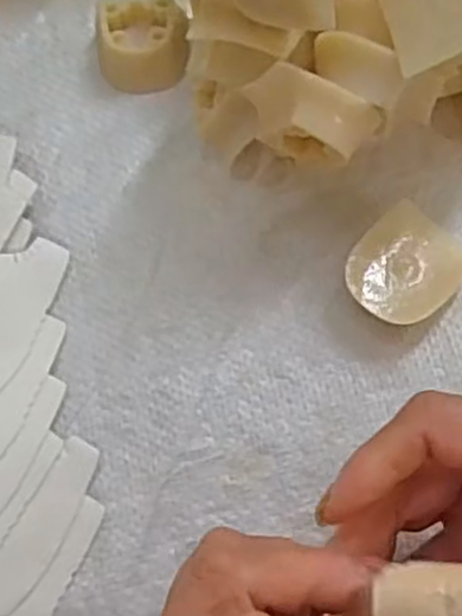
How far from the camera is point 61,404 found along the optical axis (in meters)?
0.302

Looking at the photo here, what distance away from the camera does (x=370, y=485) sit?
207mm

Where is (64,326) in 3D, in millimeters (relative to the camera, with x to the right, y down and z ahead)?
(-65, 8, 313)

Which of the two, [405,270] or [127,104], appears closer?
[405,270]

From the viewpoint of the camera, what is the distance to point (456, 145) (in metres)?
0.321

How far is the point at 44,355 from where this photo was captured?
0.308 meters

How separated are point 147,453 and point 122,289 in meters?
0.066

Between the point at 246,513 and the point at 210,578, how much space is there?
0.101 m

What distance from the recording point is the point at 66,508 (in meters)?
0.288

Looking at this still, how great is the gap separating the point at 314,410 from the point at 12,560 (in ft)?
0.401

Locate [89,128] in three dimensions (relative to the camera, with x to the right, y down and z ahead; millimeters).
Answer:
(-59, -75, 340)

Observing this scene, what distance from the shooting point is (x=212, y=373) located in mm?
302

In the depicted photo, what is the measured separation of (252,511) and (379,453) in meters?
0.093

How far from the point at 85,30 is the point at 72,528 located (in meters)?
0.212

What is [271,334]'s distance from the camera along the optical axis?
12.04 inches

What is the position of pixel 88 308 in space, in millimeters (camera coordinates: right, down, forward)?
(-56, 1, 315)

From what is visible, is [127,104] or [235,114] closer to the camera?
[235,114]

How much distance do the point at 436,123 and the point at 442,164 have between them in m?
0.017

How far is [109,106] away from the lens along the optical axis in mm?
341

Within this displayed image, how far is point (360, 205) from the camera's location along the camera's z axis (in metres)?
0.320
